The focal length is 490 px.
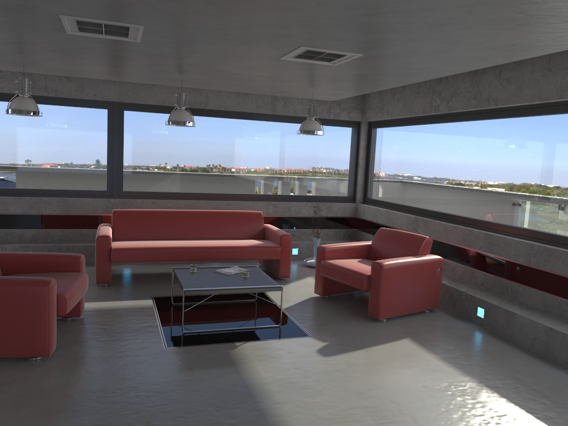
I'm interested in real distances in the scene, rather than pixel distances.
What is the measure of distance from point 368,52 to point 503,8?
1416 millimetres

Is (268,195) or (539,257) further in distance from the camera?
(268,195)

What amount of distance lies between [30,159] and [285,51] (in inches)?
196

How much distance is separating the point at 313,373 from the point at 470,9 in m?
2.88

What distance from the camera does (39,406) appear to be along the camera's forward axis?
3.31 meters

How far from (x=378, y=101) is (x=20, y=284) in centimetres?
631

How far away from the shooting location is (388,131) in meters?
8.40

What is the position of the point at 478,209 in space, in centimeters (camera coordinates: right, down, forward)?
(250, -5, 632)

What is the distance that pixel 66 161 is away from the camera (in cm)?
751

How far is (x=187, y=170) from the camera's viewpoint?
8.12 meters

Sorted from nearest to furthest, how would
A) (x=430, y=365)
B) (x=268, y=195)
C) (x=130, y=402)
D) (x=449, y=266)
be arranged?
(x=130, y=402) → (x=430, y=365) → (x=449, y=266) → (x=268, y=195)

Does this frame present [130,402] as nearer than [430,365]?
Yes

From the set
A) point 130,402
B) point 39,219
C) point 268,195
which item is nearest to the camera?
point 130,402

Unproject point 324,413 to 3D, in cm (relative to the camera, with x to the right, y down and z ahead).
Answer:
(28, 139, 340)

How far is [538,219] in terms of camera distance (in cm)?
543

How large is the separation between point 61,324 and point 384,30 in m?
4.00

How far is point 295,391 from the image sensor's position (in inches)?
145

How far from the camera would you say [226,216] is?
7.46m

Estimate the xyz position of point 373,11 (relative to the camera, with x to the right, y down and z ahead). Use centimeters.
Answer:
(54, -121, 295)

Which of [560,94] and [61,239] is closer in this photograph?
[560,94]

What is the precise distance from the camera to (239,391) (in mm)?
3648

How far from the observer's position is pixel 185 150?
8.07m

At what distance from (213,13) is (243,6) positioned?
269 mm
